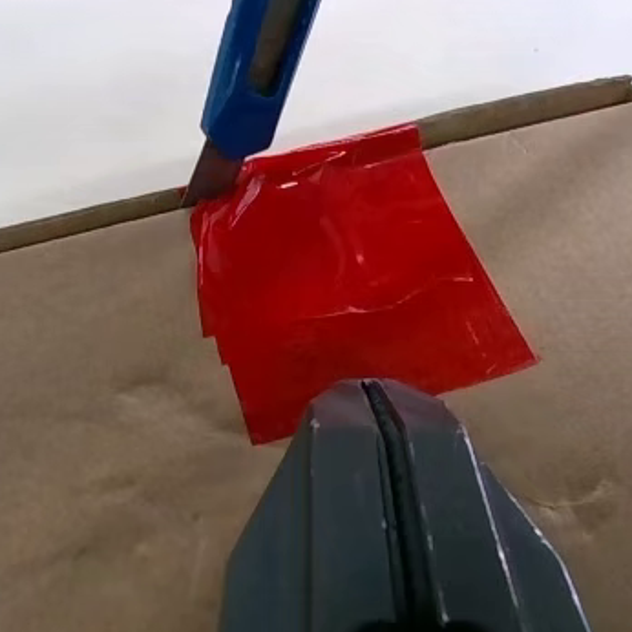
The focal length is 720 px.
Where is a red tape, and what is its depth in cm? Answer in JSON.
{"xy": [342, 269], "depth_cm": 12.3}
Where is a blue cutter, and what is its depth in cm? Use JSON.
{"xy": [240, 81], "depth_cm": 11.8}
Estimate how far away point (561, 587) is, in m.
0.06
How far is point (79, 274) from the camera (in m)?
0.12
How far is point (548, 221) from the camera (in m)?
0.13
